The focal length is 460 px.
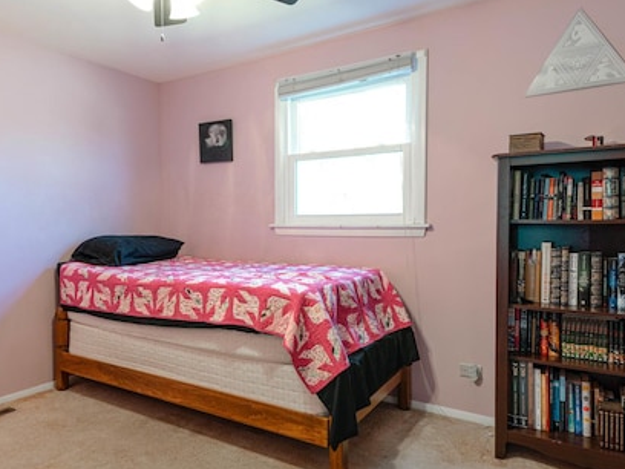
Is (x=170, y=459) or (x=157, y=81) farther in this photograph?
(x=157, y=81)

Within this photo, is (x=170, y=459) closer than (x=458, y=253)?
Yes

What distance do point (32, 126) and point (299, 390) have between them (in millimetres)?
2425

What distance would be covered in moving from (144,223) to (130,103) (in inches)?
38.8

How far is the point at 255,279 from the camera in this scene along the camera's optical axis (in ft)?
8.01

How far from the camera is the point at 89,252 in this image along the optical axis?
306cm

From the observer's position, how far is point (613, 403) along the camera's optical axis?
2.21 meters

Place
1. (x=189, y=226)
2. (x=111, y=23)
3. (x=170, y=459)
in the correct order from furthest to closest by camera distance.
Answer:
(x=189, y=226), (x=111, y=23), (x=170, y=459)

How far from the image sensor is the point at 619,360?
7.22 feet

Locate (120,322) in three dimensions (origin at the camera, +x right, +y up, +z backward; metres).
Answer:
(-1.16, -0.53, -2.64)

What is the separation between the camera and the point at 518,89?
2.60m

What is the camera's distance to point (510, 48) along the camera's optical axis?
262 centimetres

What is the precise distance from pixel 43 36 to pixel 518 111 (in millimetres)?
2879

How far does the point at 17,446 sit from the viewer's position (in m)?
2.16

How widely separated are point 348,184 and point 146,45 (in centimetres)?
167

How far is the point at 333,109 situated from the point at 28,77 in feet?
6.70

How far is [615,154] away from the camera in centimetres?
208

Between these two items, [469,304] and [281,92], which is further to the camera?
[281,92]

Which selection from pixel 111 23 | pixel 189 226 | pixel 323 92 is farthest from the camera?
pixel 189 226

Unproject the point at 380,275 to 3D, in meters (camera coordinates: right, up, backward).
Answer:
(0.40, -0.25, -2.86)

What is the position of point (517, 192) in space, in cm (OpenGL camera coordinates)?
(95, 20, -231)

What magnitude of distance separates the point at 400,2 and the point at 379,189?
42.1 inches

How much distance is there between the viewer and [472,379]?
2728 millimetres
